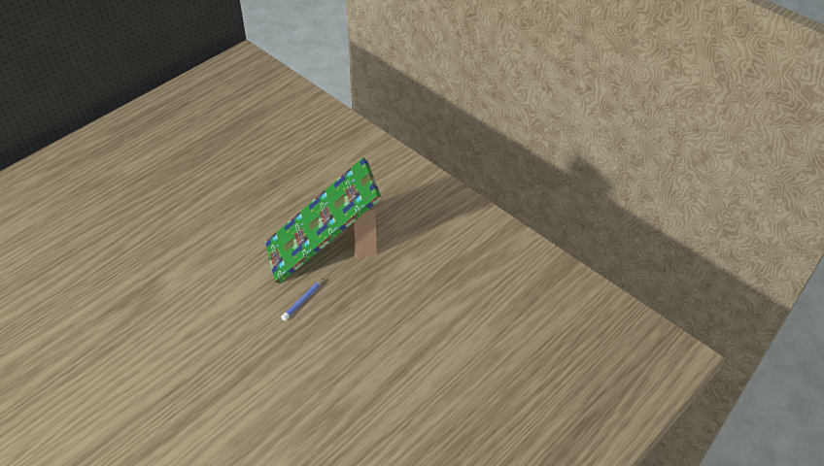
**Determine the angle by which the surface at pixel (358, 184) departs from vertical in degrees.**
49

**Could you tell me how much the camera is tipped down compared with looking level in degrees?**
49

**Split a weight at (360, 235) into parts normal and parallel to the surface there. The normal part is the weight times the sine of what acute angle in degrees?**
0

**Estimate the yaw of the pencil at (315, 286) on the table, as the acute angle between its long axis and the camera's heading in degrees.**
35

